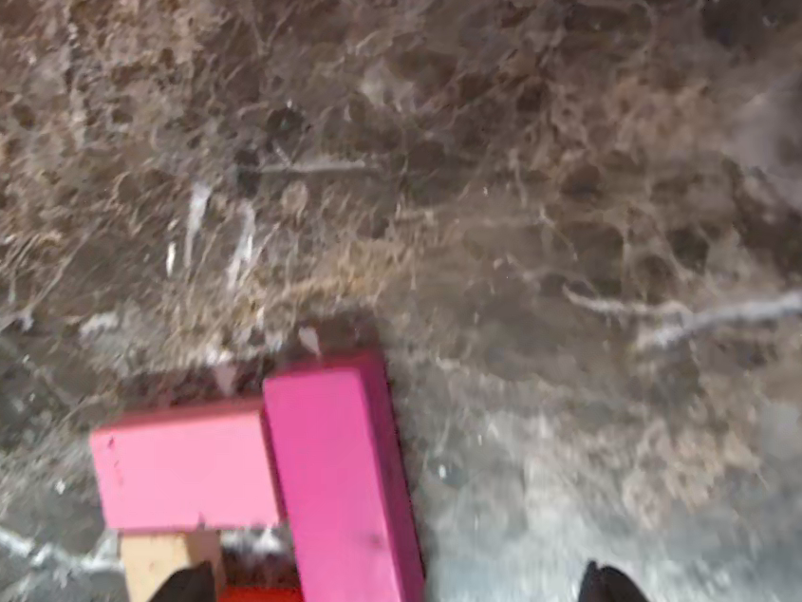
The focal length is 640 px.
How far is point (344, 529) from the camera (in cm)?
16.0
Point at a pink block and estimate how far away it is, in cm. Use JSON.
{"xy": [331, 422], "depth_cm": 15.9}
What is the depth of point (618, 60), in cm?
14.1
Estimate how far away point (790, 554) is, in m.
0.138
